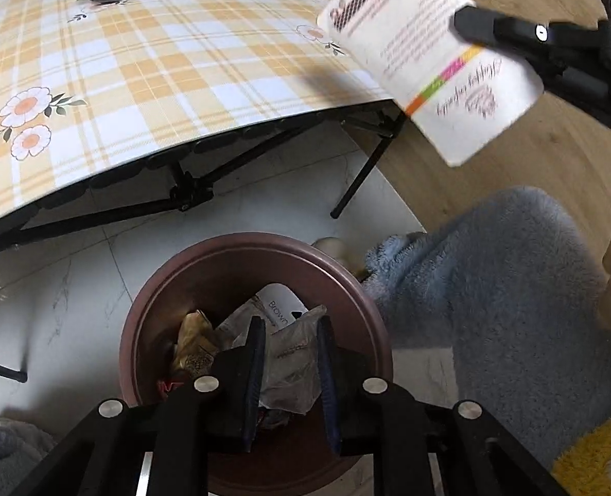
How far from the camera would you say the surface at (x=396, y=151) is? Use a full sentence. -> The depth of the surface at (x=396, y=151) is 0.878 m.
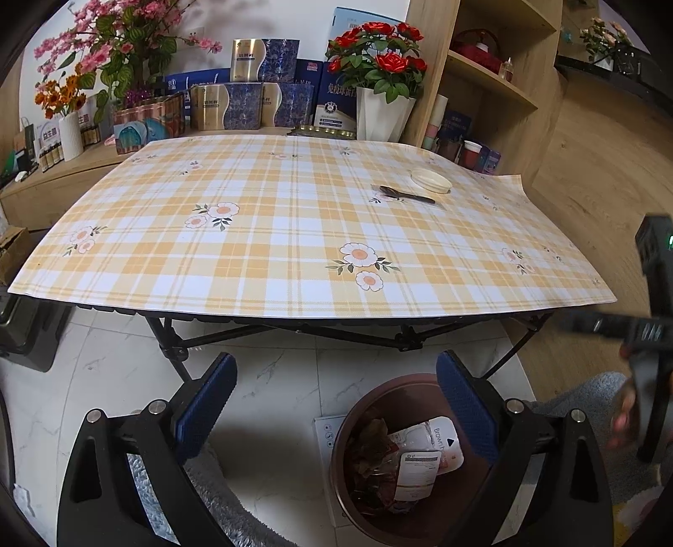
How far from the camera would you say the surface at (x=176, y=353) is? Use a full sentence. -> The depth of the surface at (x=176, y=353) is 0.332 m.
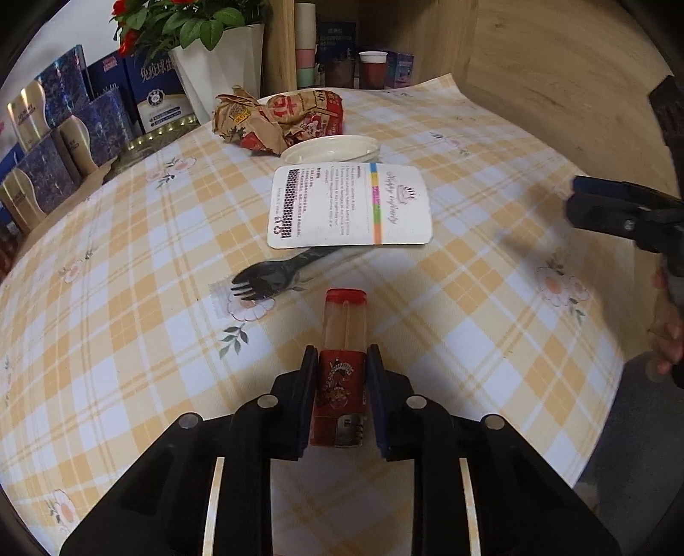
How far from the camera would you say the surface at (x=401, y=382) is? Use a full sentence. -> The depth of the surface at (x=401, y=382) is 0.091 m.
